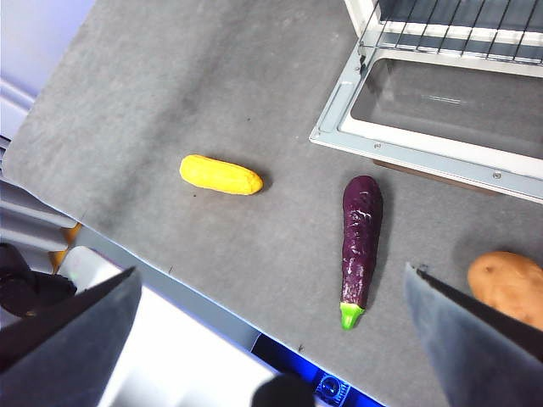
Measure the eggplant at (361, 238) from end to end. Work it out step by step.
Real size ~ 15.2 cm
Edge pixels: (360, 315), (363, 176)
Size in the image = sqrt((363 - 360)**2 + (315 - 176)**2) = 139 px
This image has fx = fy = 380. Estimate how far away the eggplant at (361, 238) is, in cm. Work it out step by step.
Distance = focal length * real size / size in the image = 380 * 15.2 / 139 = 41.6 cm
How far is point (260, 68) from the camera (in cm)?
59.6
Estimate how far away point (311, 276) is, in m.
0.45
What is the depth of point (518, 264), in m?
0.33
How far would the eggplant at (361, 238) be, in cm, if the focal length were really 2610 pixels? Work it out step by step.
Distance = focal length * real size / size in the image = 2610 * 15.2 / 139 = 285.4 cm
